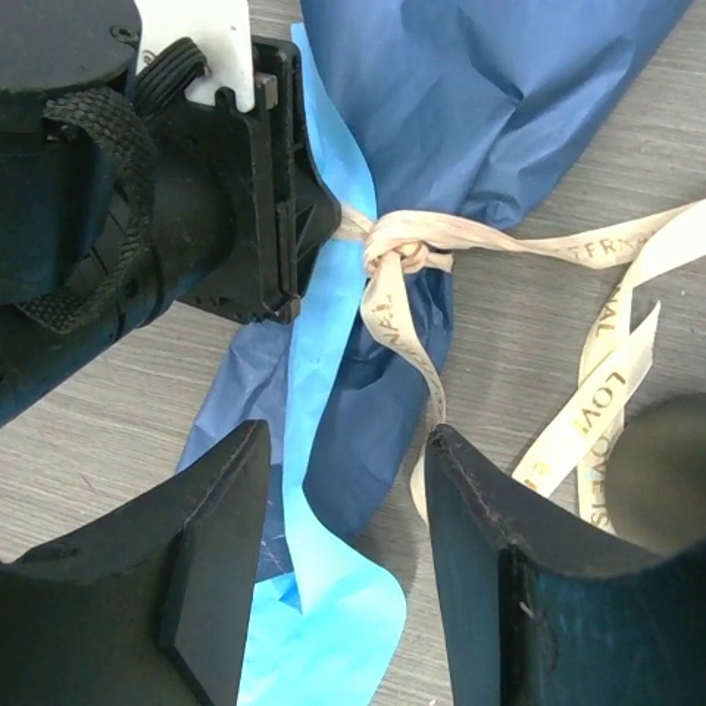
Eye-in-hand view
Q1. Along the line the hand is pointing, how far ahead of the fingertips does the beige ribbon seen at (659, 241) lie?
A1. 17 centimetres

Q2. Which side of the fingers is the beige ribbon seen at (659, 241) on, and how far over?
A2. right by 16 centimetres

